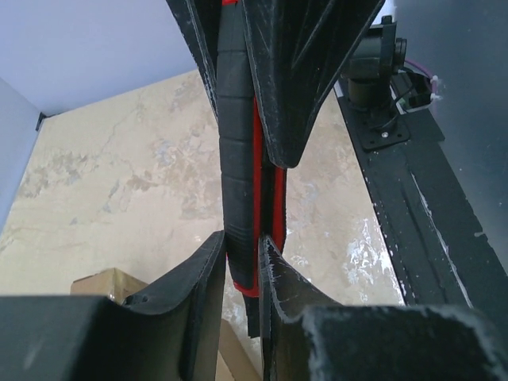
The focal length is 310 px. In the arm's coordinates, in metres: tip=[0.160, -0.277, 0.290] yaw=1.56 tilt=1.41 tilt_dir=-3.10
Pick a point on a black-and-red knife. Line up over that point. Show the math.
Black-and-red knife: pixel (236, 158)
Going straight down, the gripper lands at: (242, 244)
Error right in the image ≈ 0.012 m
Error up in the image ≈ 0.019 m
Image right, in the arm's axes = (cos(yaw), sin(yaw)) = (cos(1.56), sin(1.56)) = (0.011, 1.000)
Image up, in the arm's axes = (-sin(yaw), cos(yaw)) = (-1.000, 0.011)
Move = error right · image right + error up · image up = 0.012 · (0.011, 1.000) + 0.019 · (-1.000, 0.011) = (-0.019, 0.012) m
New position = tip + move = (0.160, -0.277) + (-0.019, 0.012) = (0.141, -0.265) m
Distance to move = √((-0.019)² + 0.012²) = 0.022 m
Lined up to begin with (within 0.02 m)? 0.022 ≥ 0.02, so no
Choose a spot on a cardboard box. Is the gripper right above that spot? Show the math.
Cardboard box: pixel (103, 286)
Going straight down, the gripper lands at: (242, 244)
Error right in the image ≈ -0.240 m
Error up in the image ≈ 0.044 m (measured parallel to the ground, though from here the point appears below the landing spot)
Image right, in the arm's axes = (cos(yaw), sin(yaw)) = (cos(1.56), sin(1.56)) = (0.011, 1.000)
Image up, in the arm's axes = (-sin(yaw), cos(yaw)) = (-1.000, 0.011)
Move = error right · image right + error up · image up = -0.240 · (0.011, 1.000) + 0.044 · (-1.000, 0.011) = (-0.047, -0.240) m
New position = tip + move = (0.160, -0.277) + (-0.047, -0.240) = (0.113, -0.517) m
Distance to move = √((-0.047)² + (-0.240)²) = 0.245 m
Lined up (within 0.02 m)? 0.245 ≥ 0.02, so no
